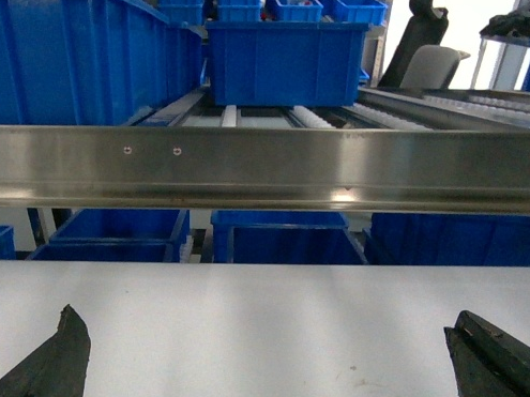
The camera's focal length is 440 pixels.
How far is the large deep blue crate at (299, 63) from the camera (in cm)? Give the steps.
Real size ≈ 31.8 cm
Edge pixels: (211, 63), (359, 64)
Size in the image = √((359 - 211)² + (64 - 63)²) = 148 px
Depth = focal length · real size / size in the image = 440 · 31.8 / 148 = 94.5 cm
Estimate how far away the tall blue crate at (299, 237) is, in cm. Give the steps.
Real size ≈ 40.2 cm
Edge pixels: (213, 237), (352, 237)
Size in the image = 352 - 213 = 139 px
Depth = focal length · real size / size in the image = 440 · 40.2 / 139 = 127.3 cm
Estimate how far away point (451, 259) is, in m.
0.874
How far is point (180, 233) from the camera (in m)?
1.226
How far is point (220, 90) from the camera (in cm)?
95.2
